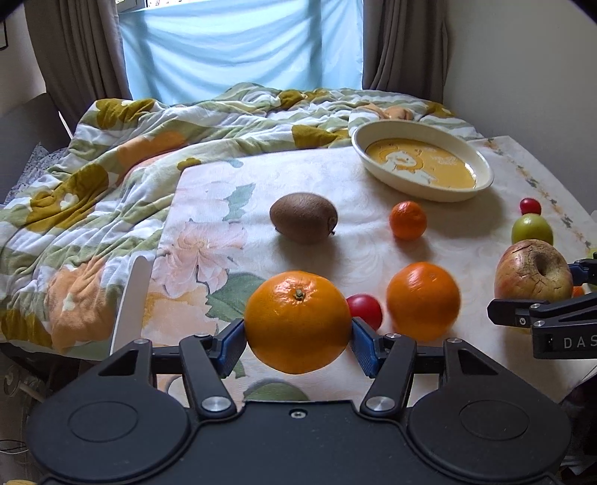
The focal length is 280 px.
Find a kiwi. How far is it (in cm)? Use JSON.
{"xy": [303, 218], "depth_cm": 23.0}
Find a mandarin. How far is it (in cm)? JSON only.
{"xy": [408, 219], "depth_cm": 23.7}
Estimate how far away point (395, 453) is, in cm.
4.5
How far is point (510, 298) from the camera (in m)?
0.146
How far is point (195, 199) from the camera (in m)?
0.312
